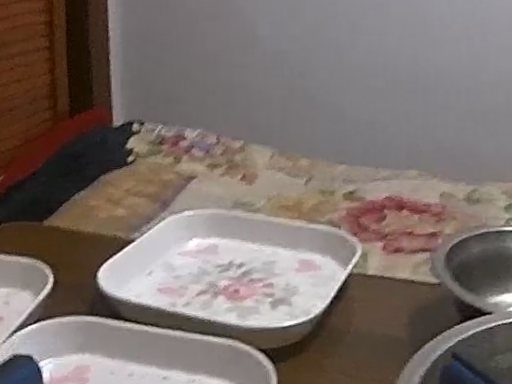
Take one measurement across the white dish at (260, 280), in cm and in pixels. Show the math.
Real span ≈ 14.9 cm
Edge pixels: (113, 257), (336, 294)
Span in the image = √((336 - 113)² + (294 - 257)²) = 226 px
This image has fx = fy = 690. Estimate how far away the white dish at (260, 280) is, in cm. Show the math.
Depth = focal length × real span / span in the image = 690 × 14.9 / 226 = 45.5 cm
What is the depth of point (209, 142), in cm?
155.6
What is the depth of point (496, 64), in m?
2.021
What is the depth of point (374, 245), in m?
1.131
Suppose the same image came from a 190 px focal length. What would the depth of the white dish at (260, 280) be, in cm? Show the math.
Depth = focal length × real span / span in the image = 190 × 14.9 / 226 = 12.5 cm
